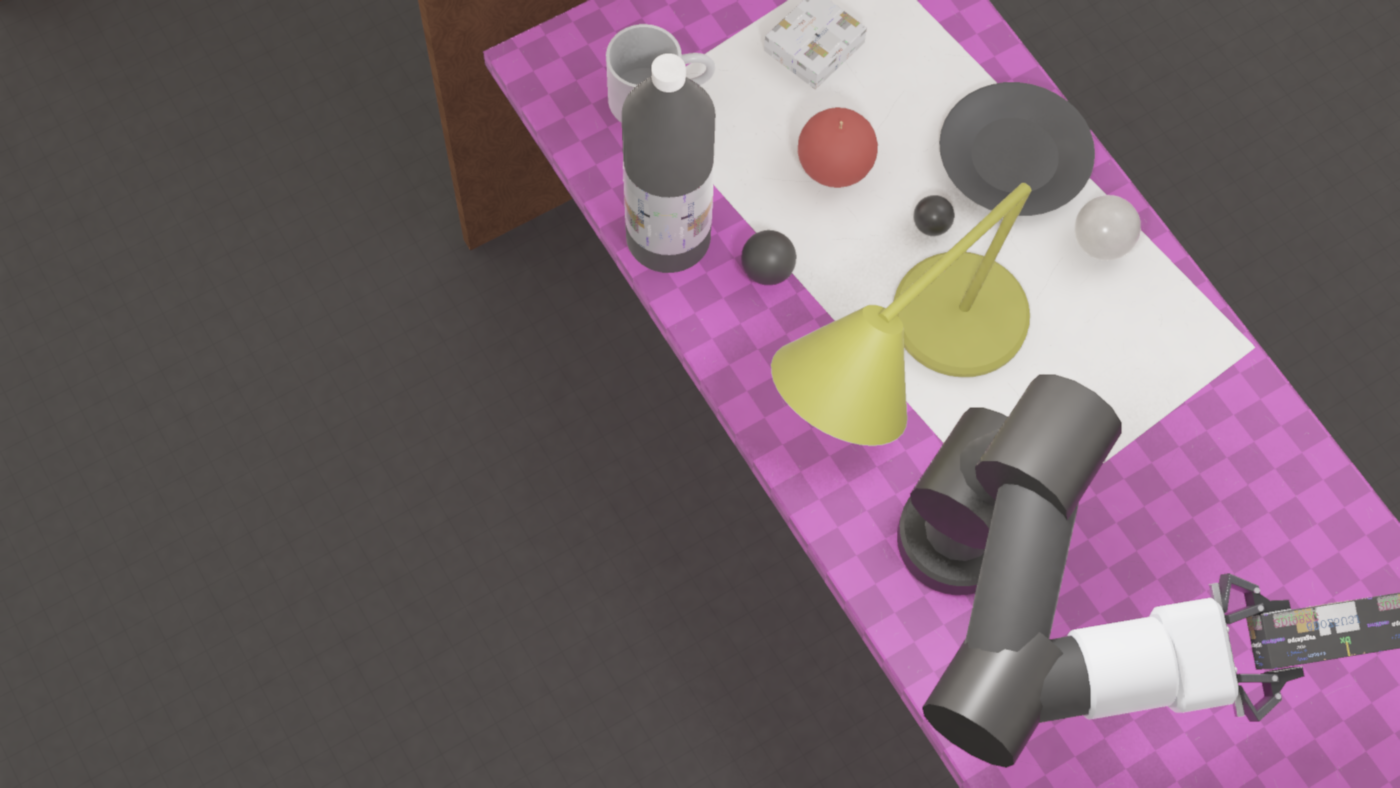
**Question:** From this vantage point, how far off is the surface at <816, 9>? Round it. Answer in a sentence.
**Answer:** The z-distance from the camera to the surface at <816, 9> is 2.2 meters.

**Question:** What's the distance to the plate @ <1017, 146> from the camera position? Round it. Tell me briefly.
**Answer:** The plate @ <1017, 146> sits 2.2 meters from the camera.

**Question:** For this image, determine the depth of the surface at <857, 152>. Round it. Answer in a sentence.
**Answer:** Seen from the camera, the surface at <857, 152> lies at a depth of 2.1 meters.

**Question:** Say how far the ball @ <1107, 227> is from the surface at <839, 116>. Round it. Answer in a sentence.
**Answer:** In the real scene, the ball @ <1107, 227> and the surface at <839, 116> are separated by 0.3 meters, point to point.

**Question:** What depth would a depth sensor at the camera report for the box @ <815, 40>? Round it. Answer in a sentence.
**Answer:** From where the picture was taken, the box @ <815, 40> is about 2.2 meters away.

**Question:** Need depth of the ball @ <1107, 227> from the camera. Round it. Answer in a sentence.
**Answer:** Judging by eye, the ball @ <1107, 227> is 2.0 meters from the camera.

